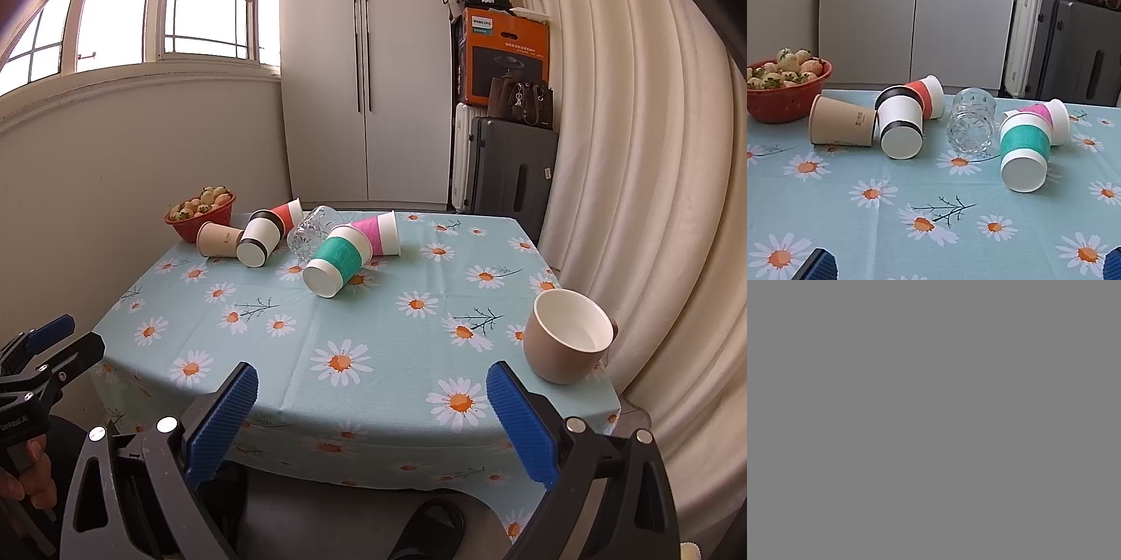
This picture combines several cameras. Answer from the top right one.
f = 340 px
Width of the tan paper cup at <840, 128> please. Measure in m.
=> 0.060 meters, roughly.
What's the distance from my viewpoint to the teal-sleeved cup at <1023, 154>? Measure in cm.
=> Around 38.5 centimeters.
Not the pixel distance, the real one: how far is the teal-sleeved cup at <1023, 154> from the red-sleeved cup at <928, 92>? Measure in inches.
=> That's roughly 8.0 inches.
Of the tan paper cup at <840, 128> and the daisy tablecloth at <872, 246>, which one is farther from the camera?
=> The tan paper cup lies farther out.
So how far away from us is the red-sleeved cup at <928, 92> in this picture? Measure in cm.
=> Estimated at 51.0 centimeters.
